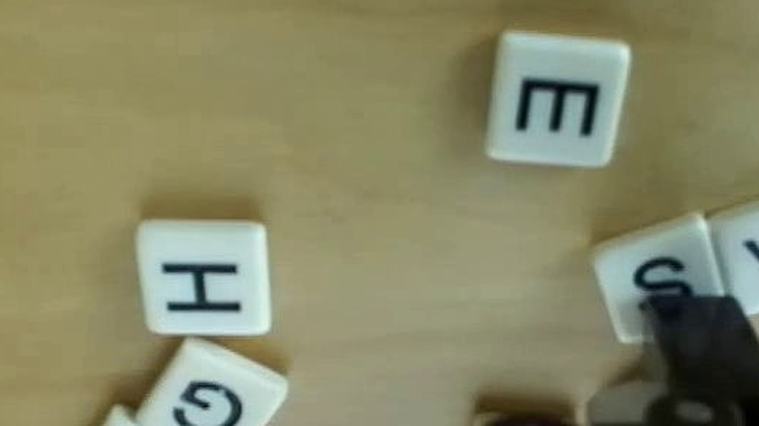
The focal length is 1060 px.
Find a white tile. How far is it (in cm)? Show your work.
Location: (556, 89)
Opposite edges: (492, 94), (622, 106)
Size in pixels = sqrt((622 - 492)**2 + (106 - 94)**2) = 131 px
Real size ~ 1.9 cm
Depth = focal length * real size / size in pixels = 1060 * 1.9 / 131 = 15.4 cm
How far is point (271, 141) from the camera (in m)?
0.155
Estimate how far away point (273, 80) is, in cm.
15.0
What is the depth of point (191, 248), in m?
0.159
